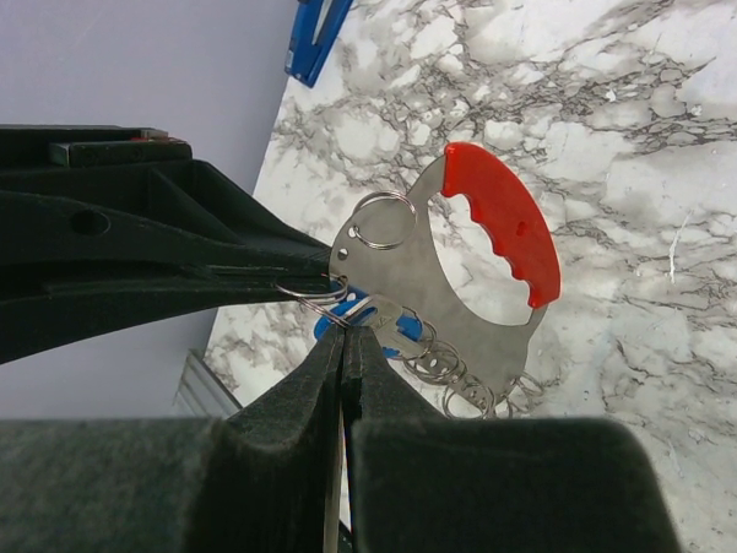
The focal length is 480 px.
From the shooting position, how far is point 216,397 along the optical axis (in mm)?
655

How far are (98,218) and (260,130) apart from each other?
0.592 m

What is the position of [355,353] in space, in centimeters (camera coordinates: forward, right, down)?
(11.5, -0.3, 1.8)

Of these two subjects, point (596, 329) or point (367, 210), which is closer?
point (367, 210)

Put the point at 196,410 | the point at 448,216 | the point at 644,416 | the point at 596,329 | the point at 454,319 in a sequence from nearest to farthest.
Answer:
1. the point at 454,319
2. the point at 644,416
3. the point at 596,329
4. the point at 448,216
5. the point at 196,410

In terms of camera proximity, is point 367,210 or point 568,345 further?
point 568,345

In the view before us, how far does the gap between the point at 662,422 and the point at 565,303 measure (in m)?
0.089

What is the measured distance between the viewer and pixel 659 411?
0.269 meters

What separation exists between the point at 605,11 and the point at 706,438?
283 millimetres

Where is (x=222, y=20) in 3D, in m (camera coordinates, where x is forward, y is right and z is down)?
(0.623, -0.190, -0.334)

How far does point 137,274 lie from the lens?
153 millimetres

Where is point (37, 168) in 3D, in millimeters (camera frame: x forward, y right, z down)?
(149, -103, -34)

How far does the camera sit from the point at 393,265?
0.568 ft

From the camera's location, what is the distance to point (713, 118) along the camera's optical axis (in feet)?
0.897

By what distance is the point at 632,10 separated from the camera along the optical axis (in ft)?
1.046

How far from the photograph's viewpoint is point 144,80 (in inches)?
23.24

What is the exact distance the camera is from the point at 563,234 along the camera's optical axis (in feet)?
1.077

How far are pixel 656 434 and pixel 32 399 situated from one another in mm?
704

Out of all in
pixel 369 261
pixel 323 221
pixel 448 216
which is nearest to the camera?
pixel 369 261

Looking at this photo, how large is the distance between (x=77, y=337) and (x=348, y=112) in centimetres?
44.5

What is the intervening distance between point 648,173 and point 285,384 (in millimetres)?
288

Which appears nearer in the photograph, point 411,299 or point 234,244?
point 234,244

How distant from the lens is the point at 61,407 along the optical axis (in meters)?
0.651
